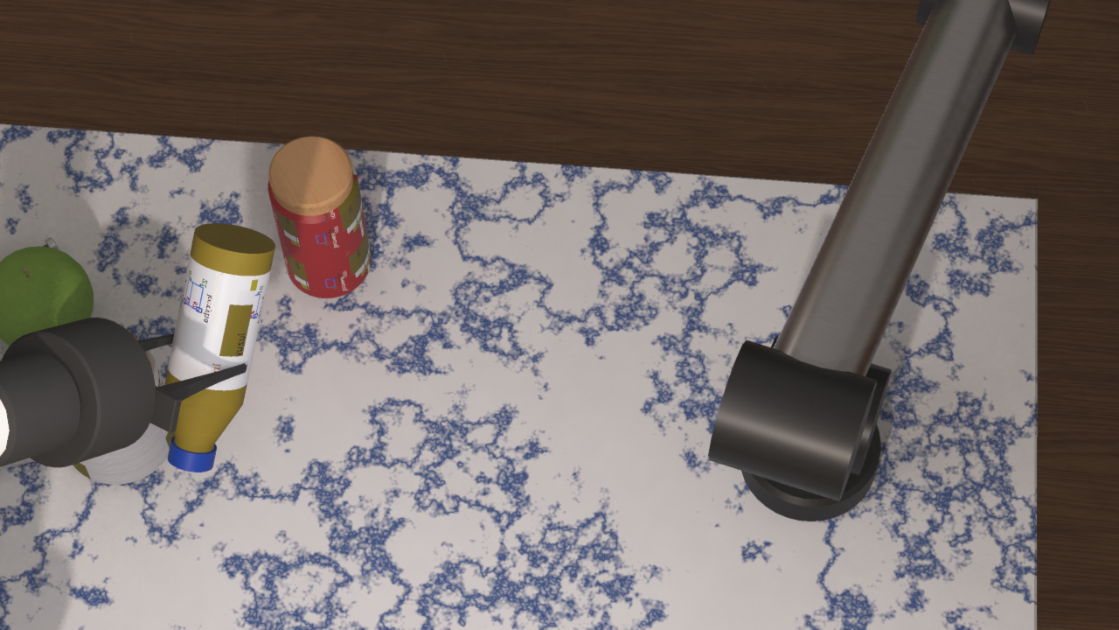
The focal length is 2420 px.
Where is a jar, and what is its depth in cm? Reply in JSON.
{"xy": [319, 217], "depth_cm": 171.3}
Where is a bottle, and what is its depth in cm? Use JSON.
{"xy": [216, 333], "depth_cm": 151.3}
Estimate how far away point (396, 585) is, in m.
1.71
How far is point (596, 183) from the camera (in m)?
1.86
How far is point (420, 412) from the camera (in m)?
1.78
